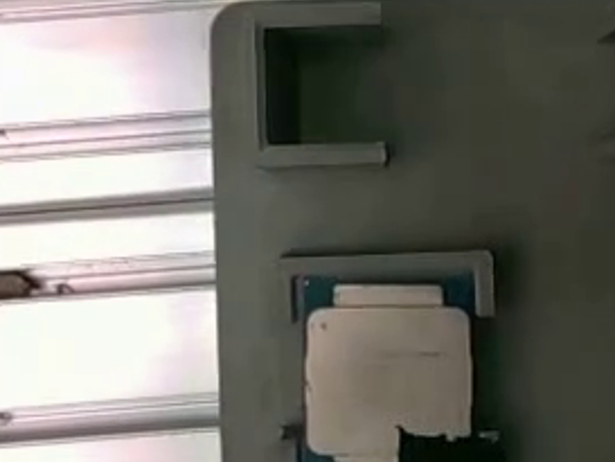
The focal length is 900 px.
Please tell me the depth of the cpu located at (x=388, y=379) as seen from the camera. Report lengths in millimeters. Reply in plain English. The cpu located at (x=388, y=379) lies at roughly 236 millimeters from the camera.
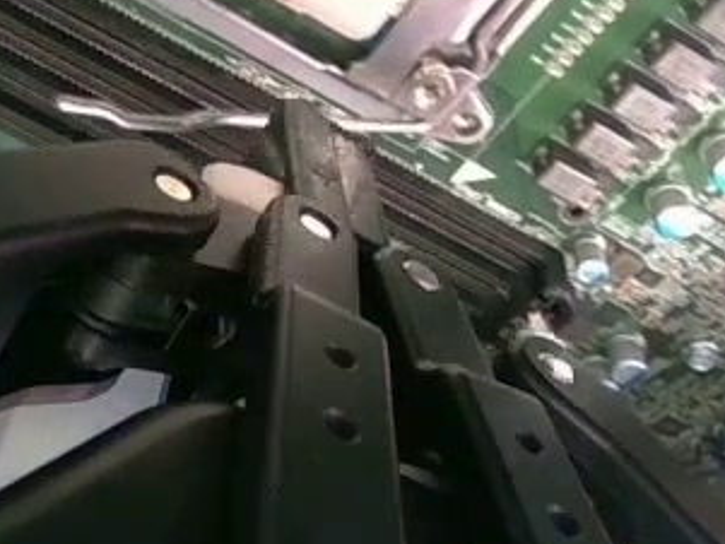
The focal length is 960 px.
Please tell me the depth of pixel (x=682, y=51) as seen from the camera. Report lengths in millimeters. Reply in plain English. Pixel (x=682, y=51) lies at roughly 174 millimeters from the camera.
